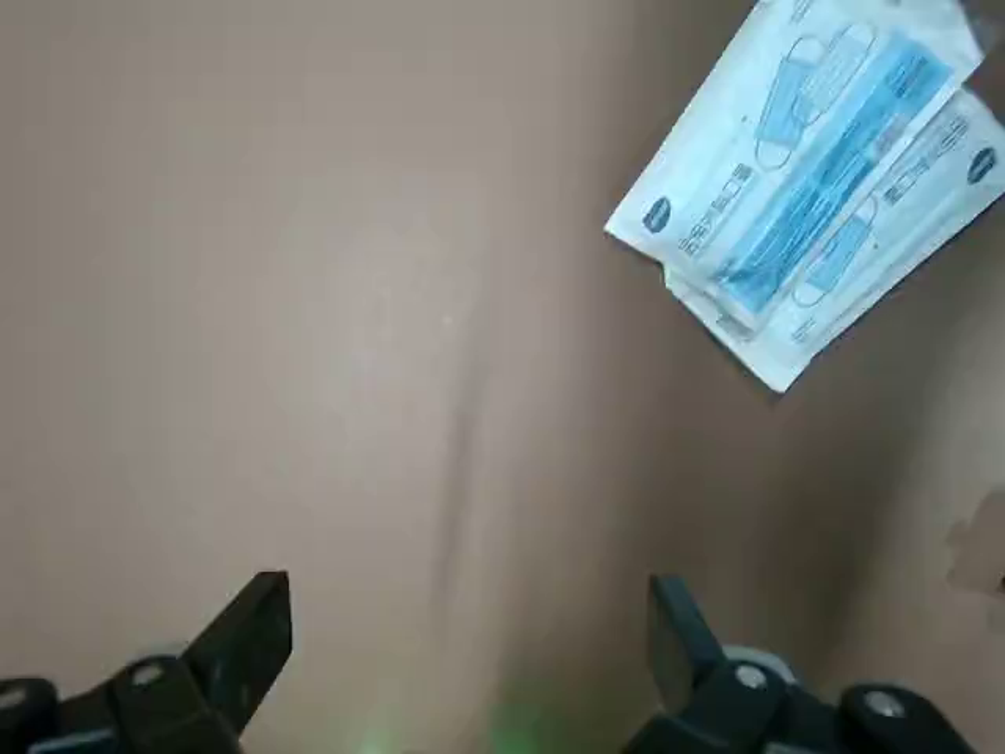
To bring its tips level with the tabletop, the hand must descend 370 millimetres.
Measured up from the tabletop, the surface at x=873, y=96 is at 21 millimetres.
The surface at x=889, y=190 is 15 millimetres above the tabletop.
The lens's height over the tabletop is 500 millimetres.
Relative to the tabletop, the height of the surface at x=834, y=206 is 21 millimetres.
